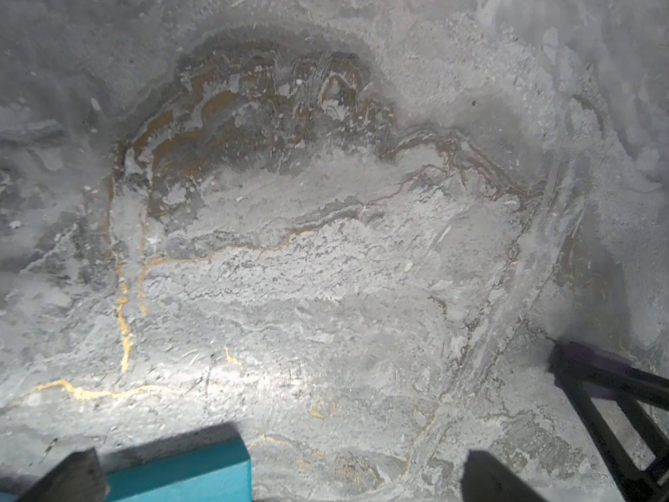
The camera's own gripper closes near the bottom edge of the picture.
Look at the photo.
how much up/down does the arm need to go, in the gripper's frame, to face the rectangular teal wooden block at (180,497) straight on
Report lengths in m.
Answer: 0.062m down.
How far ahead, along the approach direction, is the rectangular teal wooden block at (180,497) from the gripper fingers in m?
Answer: Around 0.035m.
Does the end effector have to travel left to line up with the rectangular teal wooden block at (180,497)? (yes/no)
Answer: Yes.
